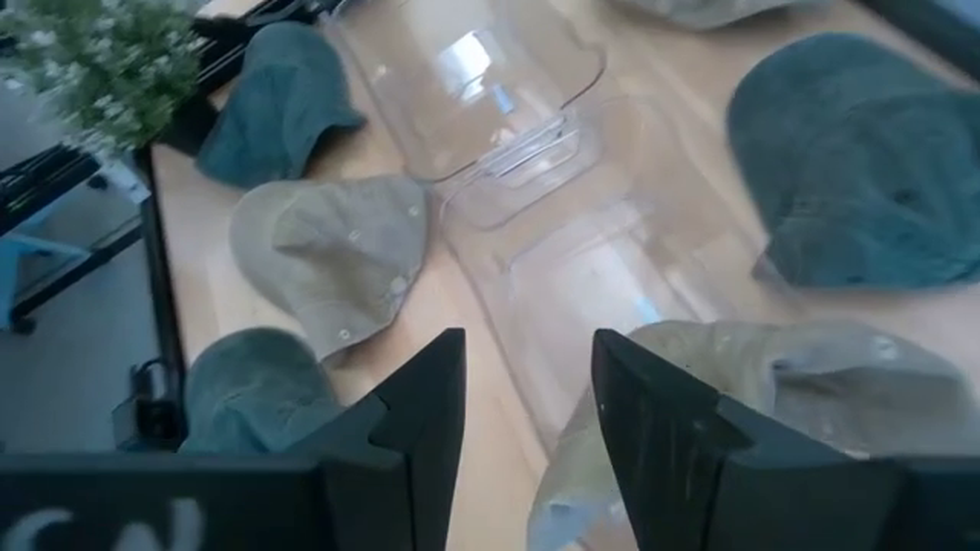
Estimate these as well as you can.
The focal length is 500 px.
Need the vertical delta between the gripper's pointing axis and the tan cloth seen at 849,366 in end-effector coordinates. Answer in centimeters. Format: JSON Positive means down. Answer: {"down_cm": 3.2}
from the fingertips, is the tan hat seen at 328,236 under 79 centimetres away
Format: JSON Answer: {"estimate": true}
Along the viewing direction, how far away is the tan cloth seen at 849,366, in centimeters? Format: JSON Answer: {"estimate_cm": 16.8}
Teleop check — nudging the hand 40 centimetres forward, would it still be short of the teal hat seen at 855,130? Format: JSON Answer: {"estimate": false}
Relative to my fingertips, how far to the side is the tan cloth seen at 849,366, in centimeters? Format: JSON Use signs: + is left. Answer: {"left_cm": -11.1}
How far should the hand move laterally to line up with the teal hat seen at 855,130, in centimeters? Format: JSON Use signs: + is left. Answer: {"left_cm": -22.9}
